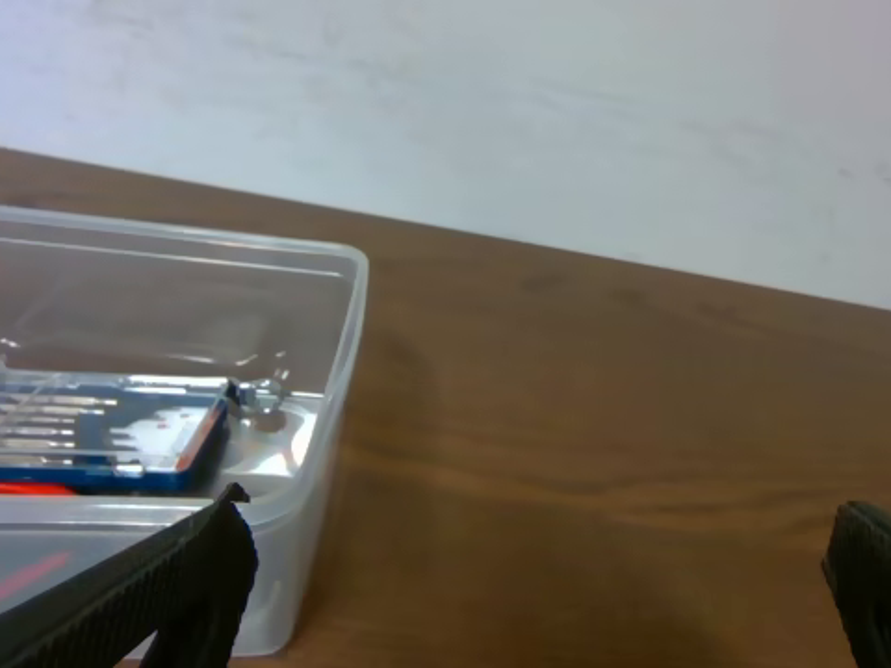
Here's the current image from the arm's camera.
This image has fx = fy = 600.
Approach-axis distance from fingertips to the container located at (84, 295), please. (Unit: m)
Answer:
0.229 m
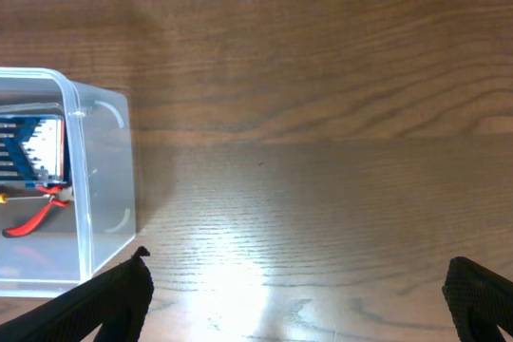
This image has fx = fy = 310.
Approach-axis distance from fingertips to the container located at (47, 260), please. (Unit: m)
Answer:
0.205 m
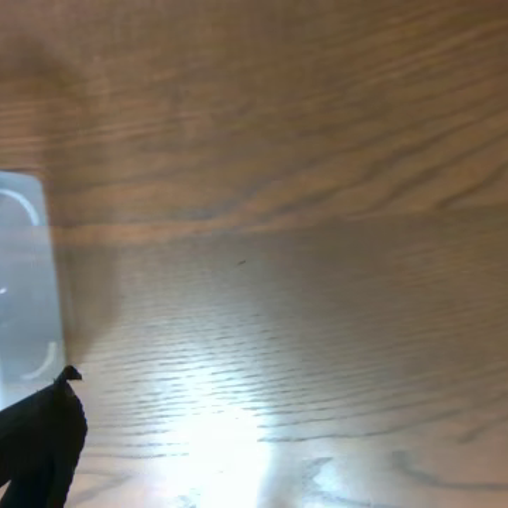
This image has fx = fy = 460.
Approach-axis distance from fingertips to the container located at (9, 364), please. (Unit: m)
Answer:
0.144 m
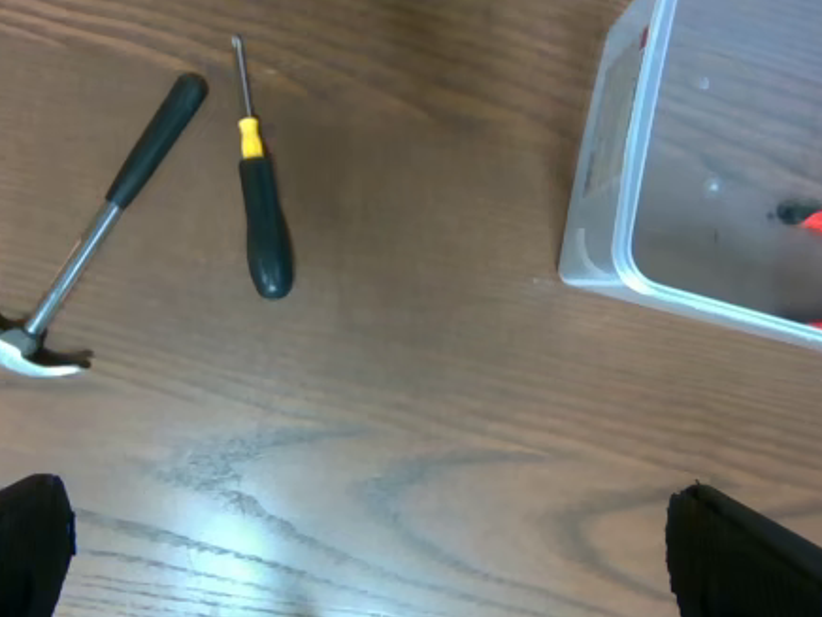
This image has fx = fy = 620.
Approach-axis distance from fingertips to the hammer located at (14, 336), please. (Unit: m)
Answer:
0.204 m
